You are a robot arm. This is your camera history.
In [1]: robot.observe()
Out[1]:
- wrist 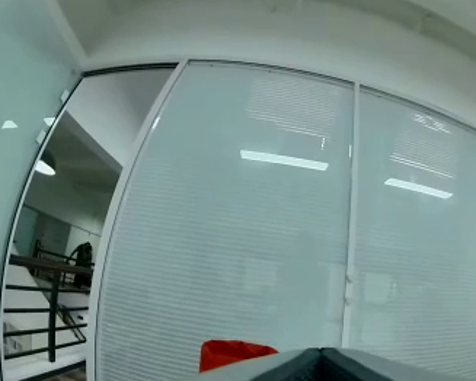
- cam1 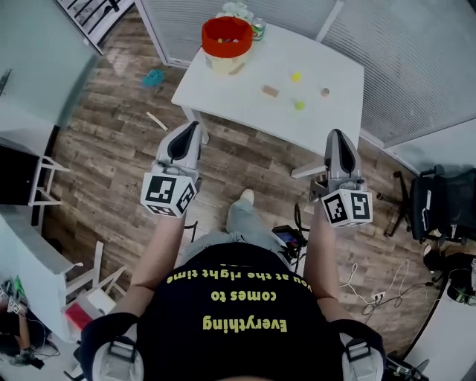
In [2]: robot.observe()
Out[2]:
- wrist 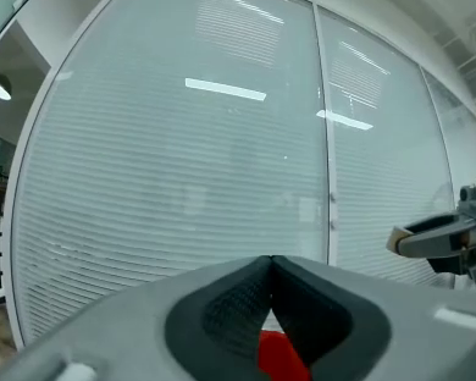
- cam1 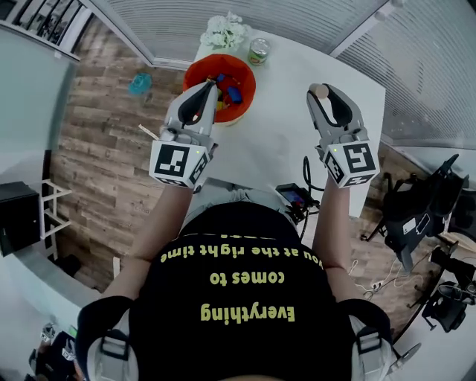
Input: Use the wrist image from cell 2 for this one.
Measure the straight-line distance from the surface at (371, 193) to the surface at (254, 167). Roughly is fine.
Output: approx. 49cm
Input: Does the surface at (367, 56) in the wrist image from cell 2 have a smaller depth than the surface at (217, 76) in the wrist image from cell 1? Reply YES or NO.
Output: YES
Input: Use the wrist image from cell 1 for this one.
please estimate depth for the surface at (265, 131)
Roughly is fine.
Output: approx. 111cm
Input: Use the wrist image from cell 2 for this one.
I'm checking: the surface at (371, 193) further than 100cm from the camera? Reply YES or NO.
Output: NO
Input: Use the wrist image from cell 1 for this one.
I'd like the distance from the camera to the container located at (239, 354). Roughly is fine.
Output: approx. 44cm
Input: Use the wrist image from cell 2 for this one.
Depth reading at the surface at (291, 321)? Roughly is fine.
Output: approx. 8cm
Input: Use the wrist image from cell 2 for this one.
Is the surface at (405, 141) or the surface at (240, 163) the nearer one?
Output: the surface at (240, 163)
